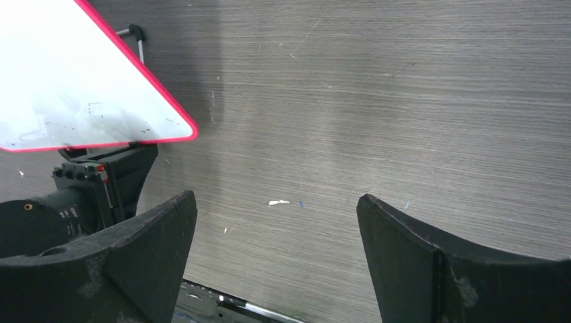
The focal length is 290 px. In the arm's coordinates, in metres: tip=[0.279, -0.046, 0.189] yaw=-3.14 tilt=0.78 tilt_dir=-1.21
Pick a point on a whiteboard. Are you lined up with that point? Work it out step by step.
Whiteboard: at (86, 99)
Where the gripper would land if lowered vertically: (333, 157)
Error right in the picture ≈ -0.244 m
Error up in the picture ≈ 0.062 m
Picture right, in the arm's axes = (cos(yaw), sin(yaw)) = (cos(-3.14), sin(-3.14)) = (-1.000, -0.002)
Picture up, in the arm's axes = (-sin(yaw), cos(yaw)) = (0.002, -1.000)
Move = error right × picture right + error up × picture up = -0.244 × (-1.000, -0.002) + 0.062 × (0.002, -1.000) = (0.244, -0.062) m
New position = tip + move = (0.279, -0.046) + (0.244, -0.062) = (0.523, -0.108) m
Length of the move = √(0.244² + (-0.062)²) = 0.252 m
Lined up (within 0.02 m)? 0.252 ≥ 0.02, so no
